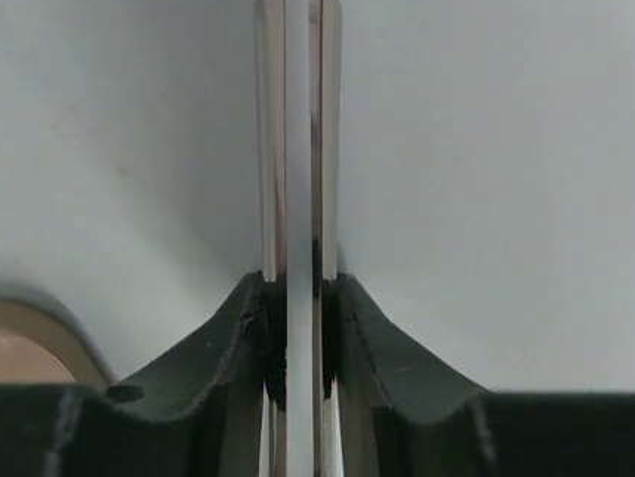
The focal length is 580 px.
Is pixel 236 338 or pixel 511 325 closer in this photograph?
pixel 236 338

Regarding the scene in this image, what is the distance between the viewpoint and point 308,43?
0.118m

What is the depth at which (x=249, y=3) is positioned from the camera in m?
0.114

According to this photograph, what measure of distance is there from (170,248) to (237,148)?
3.2 cm

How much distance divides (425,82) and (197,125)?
1.98 inches

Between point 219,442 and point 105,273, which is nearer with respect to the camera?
point 219,442

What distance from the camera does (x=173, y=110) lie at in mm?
125

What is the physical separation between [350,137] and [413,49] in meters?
0.023

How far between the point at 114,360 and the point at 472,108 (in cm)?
11.6

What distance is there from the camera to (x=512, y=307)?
15.4 centimetres

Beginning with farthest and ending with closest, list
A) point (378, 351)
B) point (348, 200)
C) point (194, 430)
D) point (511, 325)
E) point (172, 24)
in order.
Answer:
point (511, 325) > point (348, 200) > point (172, 24) > point (378, 351) > point (194, 430)

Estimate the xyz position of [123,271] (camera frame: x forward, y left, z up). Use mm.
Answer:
(146, 49, -8)

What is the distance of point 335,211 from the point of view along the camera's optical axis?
13.8cm

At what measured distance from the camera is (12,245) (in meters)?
0.142

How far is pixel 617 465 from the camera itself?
0.033 metres

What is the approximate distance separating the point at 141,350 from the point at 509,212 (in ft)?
0.340

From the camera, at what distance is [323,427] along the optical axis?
0.496 feet

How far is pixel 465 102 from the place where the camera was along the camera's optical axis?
0.125 meters

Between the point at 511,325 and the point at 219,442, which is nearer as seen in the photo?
the point at 219,442

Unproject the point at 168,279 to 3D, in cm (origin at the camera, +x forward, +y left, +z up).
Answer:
(14.8, 3.8, -1.0)

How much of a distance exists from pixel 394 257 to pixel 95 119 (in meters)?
0.077

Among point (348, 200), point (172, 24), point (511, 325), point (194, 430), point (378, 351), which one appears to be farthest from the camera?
point (511, 325)

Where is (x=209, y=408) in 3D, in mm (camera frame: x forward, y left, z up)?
(71, 13, -21)
